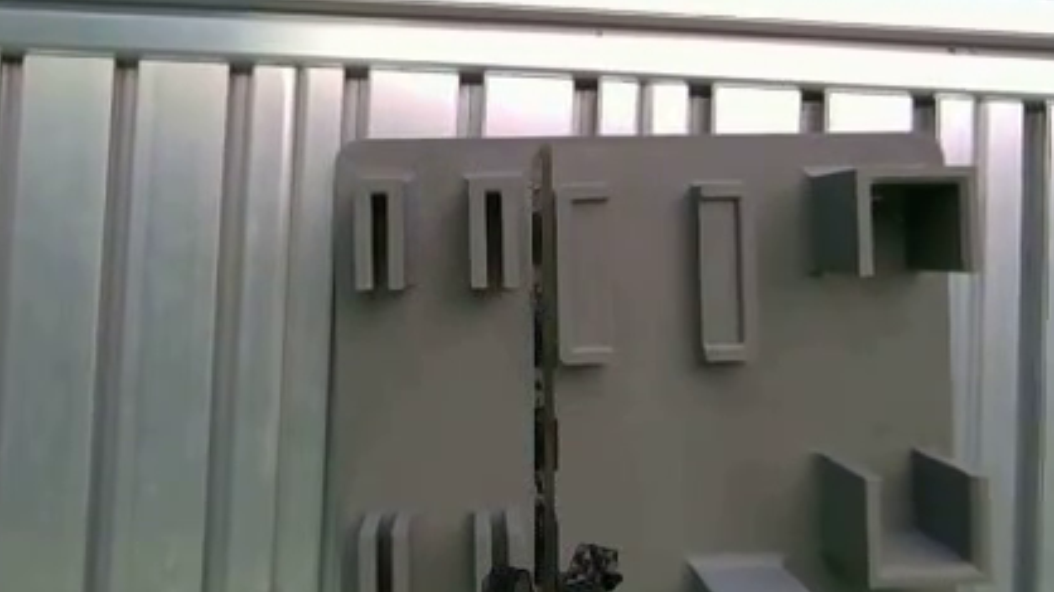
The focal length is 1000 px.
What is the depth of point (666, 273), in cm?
33.5
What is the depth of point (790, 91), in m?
0.348
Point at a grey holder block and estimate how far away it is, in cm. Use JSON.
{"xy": [939, 550], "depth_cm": 30.9}
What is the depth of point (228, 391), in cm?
33.8
